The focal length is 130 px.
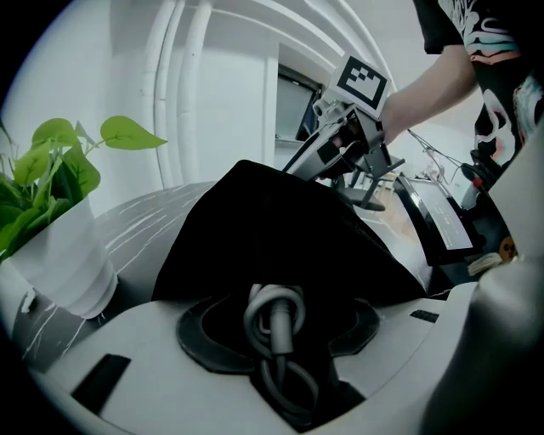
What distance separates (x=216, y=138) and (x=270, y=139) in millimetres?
434

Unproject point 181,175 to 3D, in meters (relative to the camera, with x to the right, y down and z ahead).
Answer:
(-0.456, -0.210, 0.540)

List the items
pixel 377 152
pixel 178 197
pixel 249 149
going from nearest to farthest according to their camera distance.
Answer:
pixel 377 152 < pixel 178 197 < pixel 249 149

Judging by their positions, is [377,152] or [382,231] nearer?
[377,152]

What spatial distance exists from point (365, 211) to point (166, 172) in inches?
31.04

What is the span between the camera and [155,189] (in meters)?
0.464

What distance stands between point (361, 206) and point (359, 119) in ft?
3.870

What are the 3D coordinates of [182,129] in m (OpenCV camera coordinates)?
(-0.414, -0.400, 0.442)

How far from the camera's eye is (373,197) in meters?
1.139

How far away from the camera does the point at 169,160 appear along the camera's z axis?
47.9 centimetres

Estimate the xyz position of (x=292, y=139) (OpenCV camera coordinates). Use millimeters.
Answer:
(250, -1027, 1529)

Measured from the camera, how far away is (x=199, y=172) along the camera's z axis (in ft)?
2.092

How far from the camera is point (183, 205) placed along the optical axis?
0.264 metres

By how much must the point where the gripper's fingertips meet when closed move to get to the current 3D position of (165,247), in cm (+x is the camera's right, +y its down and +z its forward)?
(-15.9, -1.2, 3.6)

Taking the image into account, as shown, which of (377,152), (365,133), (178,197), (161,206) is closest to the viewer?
(365,133)

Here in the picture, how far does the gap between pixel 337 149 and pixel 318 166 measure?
0.033 m

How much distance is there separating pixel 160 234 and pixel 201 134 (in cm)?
70.7

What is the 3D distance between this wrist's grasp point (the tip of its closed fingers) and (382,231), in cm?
21.6

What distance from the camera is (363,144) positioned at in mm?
122

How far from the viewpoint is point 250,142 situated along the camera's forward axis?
0.838 meters

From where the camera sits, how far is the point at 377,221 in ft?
0.763

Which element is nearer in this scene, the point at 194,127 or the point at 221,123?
the point at 194,127

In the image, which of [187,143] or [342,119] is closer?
[342,119]

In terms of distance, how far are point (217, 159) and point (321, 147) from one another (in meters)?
0.777

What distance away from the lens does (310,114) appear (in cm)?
135.9

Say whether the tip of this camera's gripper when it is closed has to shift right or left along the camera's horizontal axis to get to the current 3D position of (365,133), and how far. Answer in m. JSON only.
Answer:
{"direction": "right", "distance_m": 0.093}
